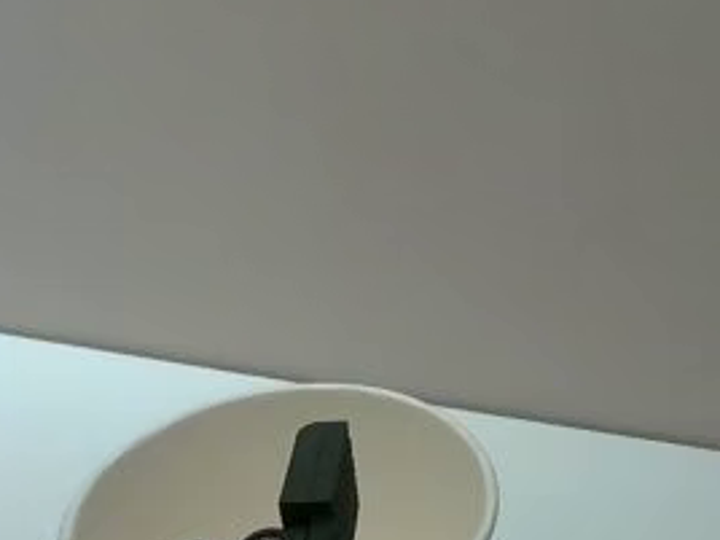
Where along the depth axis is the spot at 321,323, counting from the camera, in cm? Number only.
47.4

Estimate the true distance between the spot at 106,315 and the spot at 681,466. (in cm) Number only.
27.0

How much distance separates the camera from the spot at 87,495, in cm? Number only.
24.2

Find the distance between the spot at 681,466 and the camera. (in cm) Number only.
41.2

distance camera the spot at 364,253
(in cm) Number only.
44.8

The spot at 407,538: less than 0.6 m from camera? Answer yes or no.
Yes

